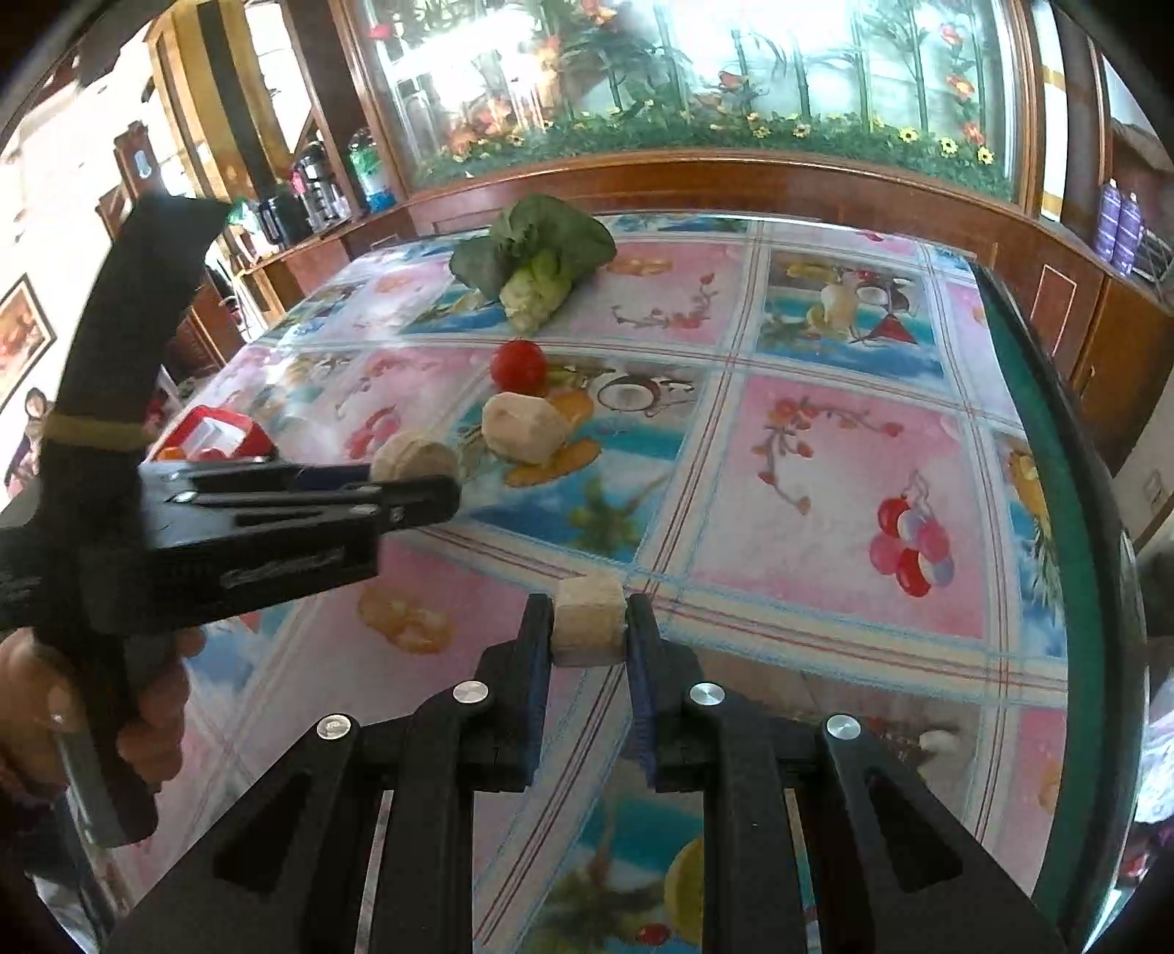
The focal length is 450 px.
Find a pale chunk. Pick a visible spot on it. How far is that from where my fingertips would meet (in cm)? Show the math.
Where the fingertips would meet: at (587, 614), depth ≈ 12.9 cm
Pale chunk: at (588, 604), depth ≈ 10.7 cm
Forward = object depth - fingertip depth = 10.7 - 12.9 = -2.2 cm
Right of the fingertips ≈ 0.0 cm
Down from the fingertips ≈ -0.9 cm
Straight-line distance = sqrt(forward^2 + right^2 + down^2) = sqrt((-2.2)^2 + 0.0^2 + (-0.9)^2) = 2.4 cm
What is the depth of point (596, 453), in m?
0.207
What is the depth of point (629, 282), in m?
0.312
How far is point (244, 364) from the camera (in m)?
0.419
